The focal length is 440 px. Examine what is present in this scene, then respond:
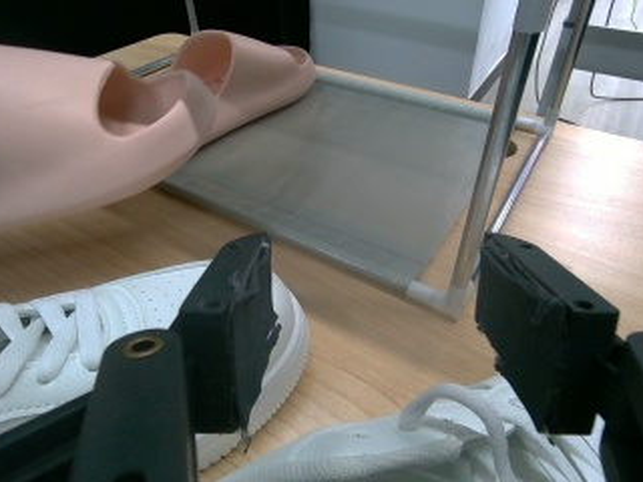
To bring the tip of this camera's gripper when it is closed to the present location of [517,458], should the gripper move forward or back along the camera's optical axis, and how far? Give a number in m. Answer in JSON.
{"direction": "forward", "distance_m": 0.022}

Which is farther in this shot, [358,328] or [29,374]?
[358,328]

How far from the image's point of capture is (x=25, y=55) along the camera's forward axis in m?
0.249

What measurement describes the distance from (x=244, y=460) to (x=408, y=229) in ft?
0.619

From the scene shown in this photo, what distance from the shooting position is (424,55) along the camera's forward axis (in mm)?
1694

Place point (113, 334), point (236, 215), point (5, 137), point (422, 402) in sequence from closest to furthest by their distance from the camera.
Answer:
point (422, 402) < point (113, 334) < point (5, 137) < point (236, 215)

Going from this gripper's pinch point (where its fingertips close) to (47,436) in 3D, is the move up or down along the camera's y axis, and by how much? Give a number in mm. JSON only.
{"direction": "down", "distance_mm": 21}

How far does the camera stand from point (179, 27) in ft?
4.743

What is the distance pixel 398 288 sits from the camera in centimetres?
27.6

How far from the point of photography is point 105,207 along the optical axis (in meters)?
0.361

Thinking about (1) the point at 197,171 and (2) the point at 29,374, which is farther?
(1) the point at 197,171

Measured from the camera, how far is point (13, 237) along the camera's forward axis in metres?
0.338

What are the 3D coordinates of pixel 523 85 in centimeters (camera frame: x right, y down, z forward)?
(7.9, -6.1, 16.7)

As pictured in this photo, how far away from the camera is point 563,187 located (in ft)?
1.169

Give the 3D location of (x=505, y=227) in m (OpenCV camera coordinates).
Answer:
(0.138, -0.010, 0.322)

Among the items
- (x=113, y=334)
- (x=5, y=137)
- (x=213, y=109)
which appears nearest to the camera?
(x=113, y=334)

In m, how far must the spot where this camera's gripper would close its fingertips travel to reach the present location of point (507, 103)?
0.105

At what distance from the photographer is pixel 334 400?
9.00 inches

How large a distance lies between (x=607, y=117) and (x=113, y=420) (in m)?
2.104

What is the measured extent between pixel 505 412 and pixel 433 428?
3.1 centimetres

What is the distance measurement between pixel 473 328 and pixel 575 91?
6.740 feet

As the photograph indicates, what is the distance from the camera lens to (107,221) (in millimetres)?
346

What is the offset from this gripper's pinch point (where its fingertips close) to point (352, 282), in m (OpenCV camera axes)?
(0.008, 0.021, 0.177)

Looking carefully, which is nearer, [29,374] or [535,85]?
[29,374]

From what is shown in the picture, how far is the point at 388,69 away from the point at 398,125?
151.1 cm

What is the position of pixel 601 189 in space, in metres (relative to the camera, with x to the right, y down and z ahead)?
(0.234, -0.043, 0.353)

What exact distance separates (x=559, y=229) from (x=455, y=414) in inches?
9.63
